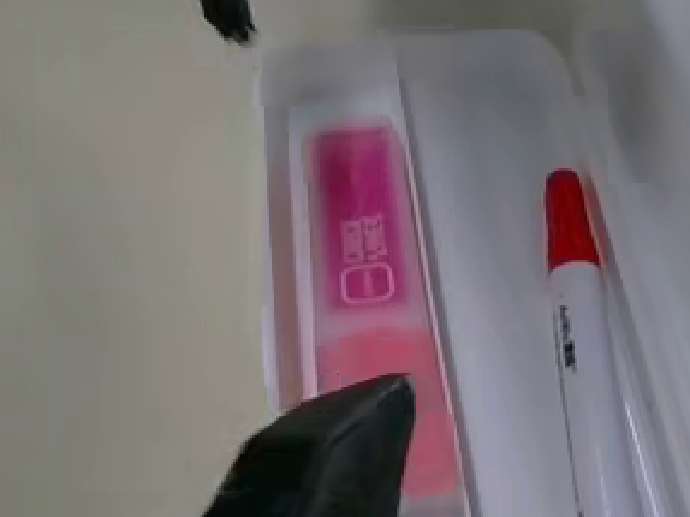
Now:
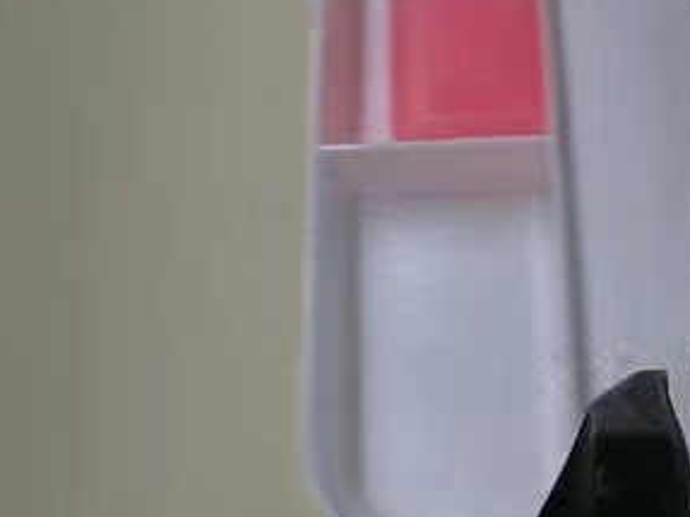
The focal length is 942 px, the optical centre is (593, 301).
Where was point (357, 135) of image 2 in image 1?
hidden
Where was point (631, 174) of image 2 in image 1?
[520, 493]
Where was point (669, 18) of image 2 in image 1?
[537, 365]
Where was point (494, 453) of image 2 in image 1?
out of view
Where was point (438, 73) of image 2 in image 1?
hidden
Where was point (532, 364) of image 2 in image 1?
out of view
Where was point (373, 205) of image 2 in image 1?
out of view
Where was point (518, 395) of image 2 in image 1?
out of view
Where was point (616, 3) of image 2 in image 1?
[496, 357]
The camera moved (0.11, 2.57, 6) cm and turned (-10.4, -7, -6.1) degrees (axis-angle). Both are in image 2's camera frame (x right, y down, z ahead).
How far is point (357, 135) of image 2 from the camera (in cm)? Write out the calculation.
Same point in image 1: hidden, so can't triangulate
Depth ≈ 16.5 cm
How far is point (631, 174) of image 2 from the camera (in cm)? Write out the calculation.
Same point in image 1: (520, 493)
Lens distortion: small
Corrected for the turn = (520, 493) rotated by (10.4, 7, 6.1) degrees = (625, 317)
Parallax in y = 317 − 174 = 143 px
Pixels from centre = 317 − 301 = 16 px
Depth = (focal length × move down − pixels from centre × move ahead) / parallax = (942 × 2.57 − 16 × 6) / 143 = (2420.94 − 96) / 143 = 2324.94 / 143 = 16.3 cm
